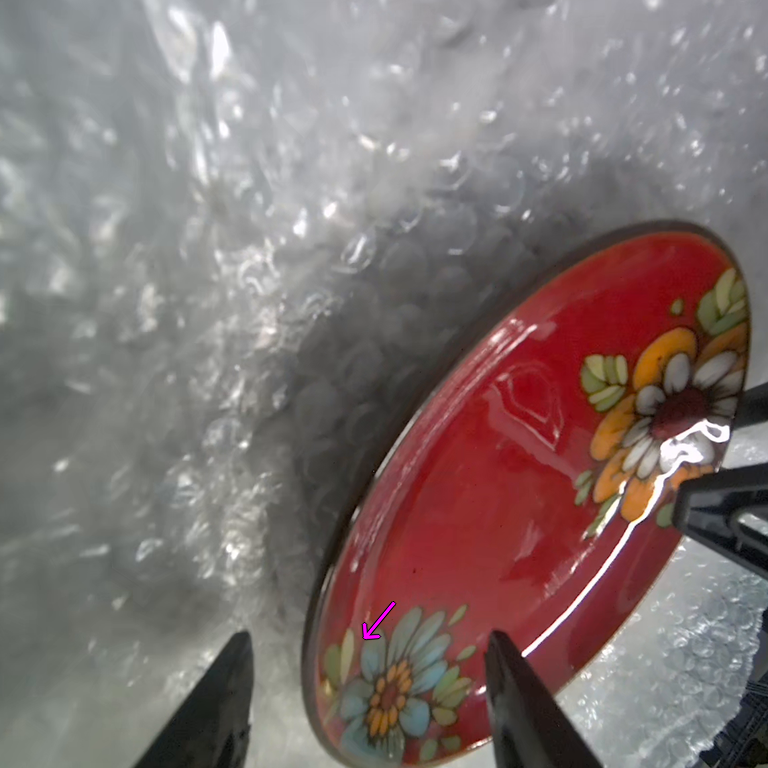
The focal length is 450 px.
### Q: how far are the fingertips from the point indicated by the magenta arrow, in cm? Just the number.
1.7

